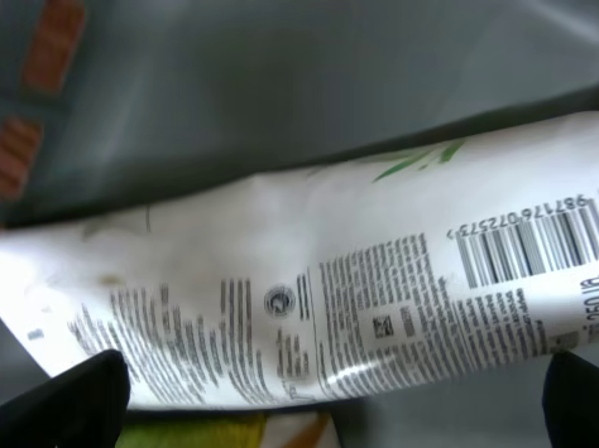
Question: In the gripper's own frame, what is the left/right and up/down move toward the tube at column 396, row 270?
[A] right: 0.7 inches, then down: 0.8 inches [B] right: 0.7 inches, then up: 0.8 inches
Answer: [B]

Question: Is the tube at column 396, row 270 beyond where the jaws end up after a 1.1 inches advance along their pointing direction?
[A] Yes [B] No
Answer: [B]

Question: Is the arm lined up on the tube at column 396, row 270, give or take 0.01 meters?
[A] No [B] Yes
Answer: [A]

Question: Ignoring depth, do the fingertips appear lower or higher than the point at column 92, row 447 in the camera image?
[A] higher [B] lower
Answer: [A]

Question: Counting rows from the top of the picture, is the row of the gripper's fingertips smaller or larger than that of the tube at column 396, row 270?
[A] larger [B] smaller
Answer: [A]

